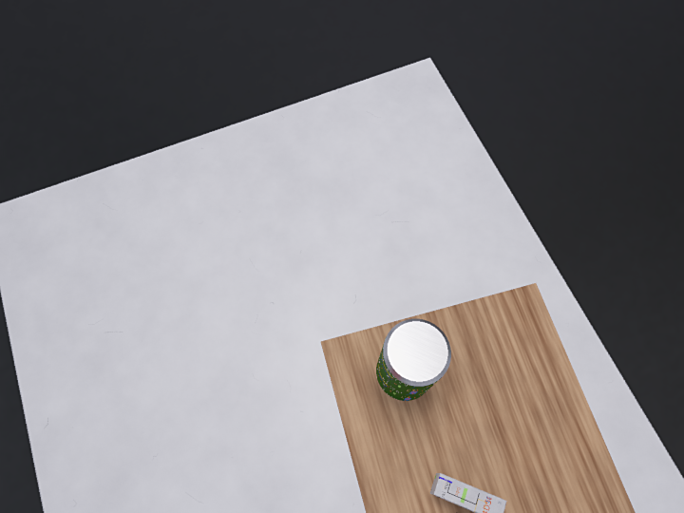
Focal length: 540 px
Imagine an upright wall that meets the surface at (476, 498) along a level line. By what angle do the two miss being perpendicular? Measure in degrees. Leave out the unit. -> 0
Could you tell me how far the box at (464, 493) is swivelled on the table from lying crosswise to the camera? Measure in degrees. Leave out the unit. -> 22
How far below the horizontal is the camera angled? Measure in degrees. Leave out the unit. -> 68
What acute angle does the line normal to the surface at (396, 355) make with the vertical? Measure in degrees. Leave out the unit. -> 0
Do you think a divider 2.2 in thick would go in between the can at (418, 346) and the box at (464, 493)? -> Yes.
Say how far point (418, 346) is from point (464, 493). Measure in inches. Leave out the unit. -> 6.7
